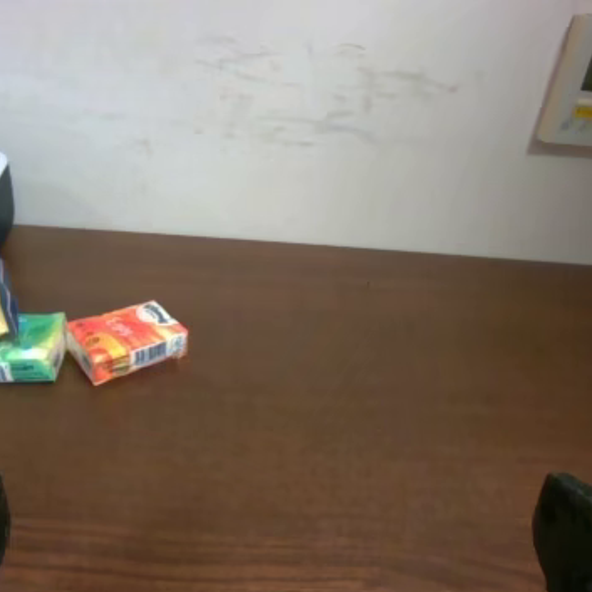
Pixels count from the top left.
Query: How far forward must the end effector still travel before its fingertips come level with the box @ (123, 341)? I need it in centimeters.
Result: 26.7
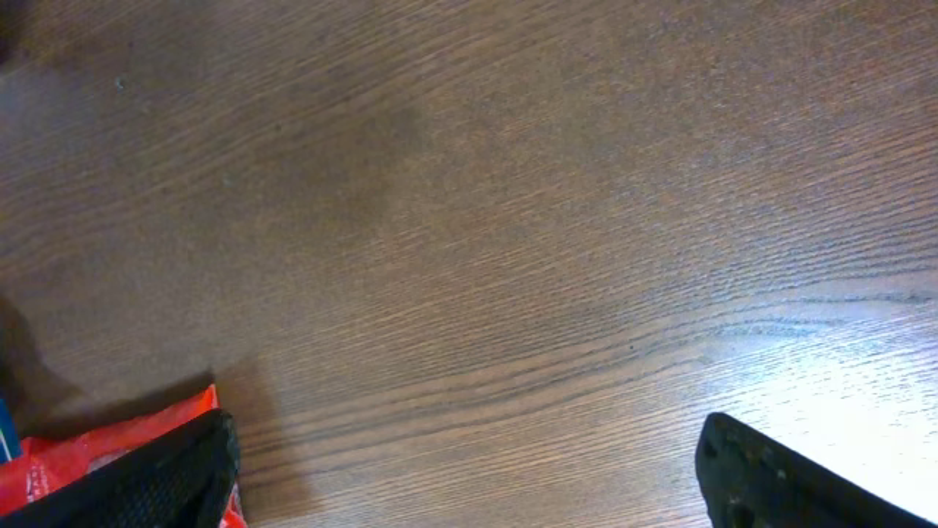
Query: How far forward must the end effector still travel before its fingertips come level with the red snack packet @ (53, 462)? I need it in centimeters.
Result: 12.6
